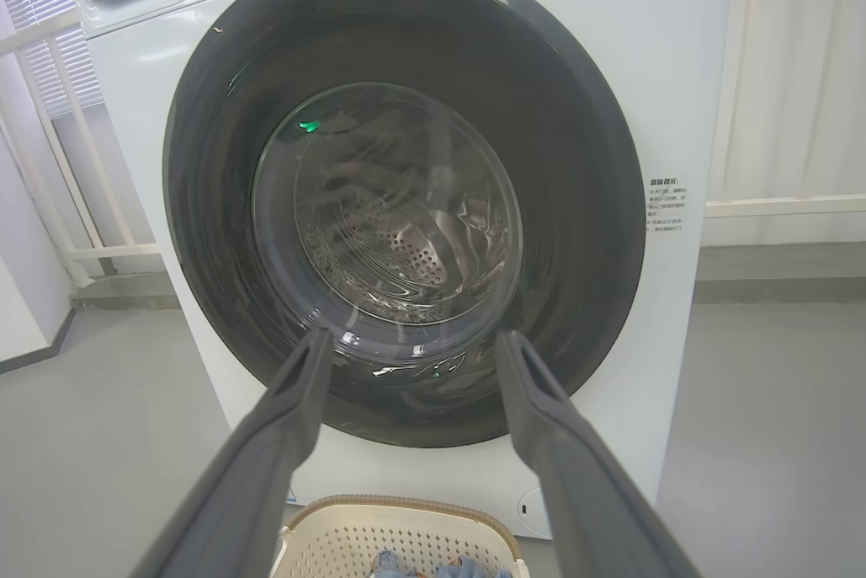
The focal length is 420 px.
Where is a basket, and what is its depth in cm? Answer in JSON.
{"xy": [335, 536], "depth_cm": 55.1}
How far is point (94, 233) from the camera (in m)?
1.805
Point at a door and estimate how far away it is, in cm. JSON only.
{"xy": [579, 225], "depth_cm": 33.6}
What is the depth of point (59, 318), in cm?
159.3
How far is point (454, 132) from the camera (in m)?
0.366
